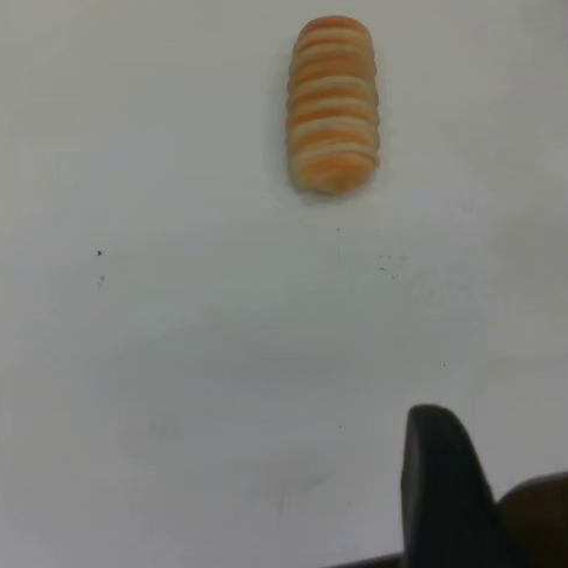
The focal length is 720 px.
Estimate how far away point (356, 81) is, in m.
0.503
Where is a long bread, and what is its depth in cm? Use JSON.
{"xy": [331, 105], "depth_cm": 49.2}
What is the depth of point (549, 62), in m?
0.552
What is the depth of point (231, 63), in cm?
57.5
